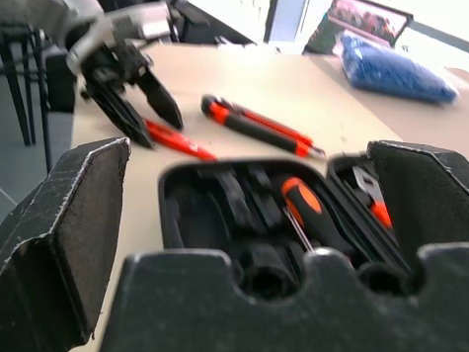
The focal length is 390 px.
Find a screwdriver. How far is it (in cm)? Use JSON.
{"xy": [302, 201], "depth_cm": 30.4}
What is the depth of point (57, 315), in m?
0.062
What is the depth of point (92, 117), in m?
0.392
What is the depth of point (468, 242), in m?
0.064
